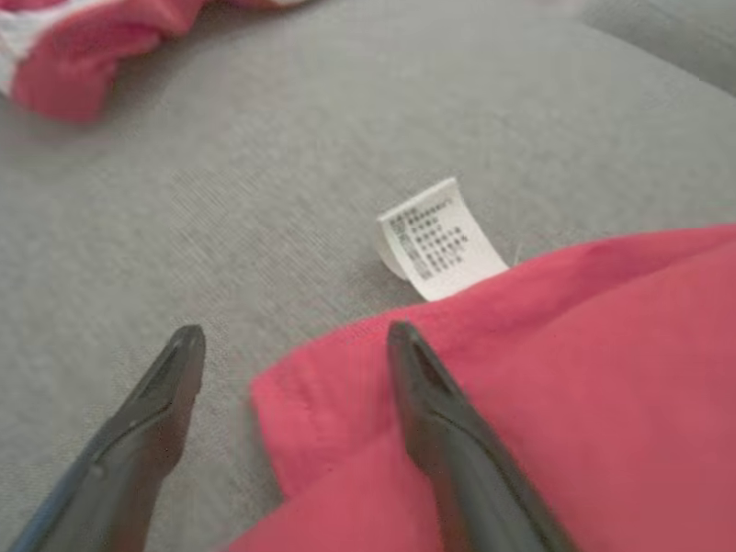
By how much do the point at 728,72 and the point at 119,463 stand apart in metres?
0.481

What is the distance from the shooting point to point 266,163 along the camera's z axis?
16.7 centimetres

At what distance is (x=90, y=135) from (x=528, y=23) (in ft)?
0.742

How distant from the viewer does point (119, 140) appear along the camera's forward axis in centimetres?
16.8

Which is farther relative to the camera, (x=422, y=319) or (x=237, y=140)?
(x=237, y=140)

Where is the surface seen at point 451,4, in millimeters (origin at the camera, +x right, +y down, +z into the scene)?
(44, -148, 264)

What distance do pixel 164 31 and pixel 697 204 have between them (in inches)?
8.20

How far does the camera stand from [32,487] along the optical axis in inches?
3.86

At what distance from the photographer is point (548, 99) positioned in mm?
211

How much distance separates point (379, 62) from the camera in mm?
215

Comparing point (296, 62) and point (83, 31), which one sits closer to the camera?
point (83, 31)

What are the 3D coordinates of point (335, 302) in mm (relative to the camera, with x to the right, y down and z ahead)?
(-10, 8, 135)

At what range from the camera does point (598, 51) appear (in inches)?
9.74

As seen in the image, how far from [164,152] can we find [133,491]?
13.7cm

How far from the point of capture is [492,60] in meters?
0.228

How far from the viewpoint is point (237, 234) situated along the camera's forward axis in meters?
0.146

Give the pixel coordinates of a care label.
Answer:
(435,242)

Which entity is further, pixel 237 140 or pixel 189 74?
pixel 189 74
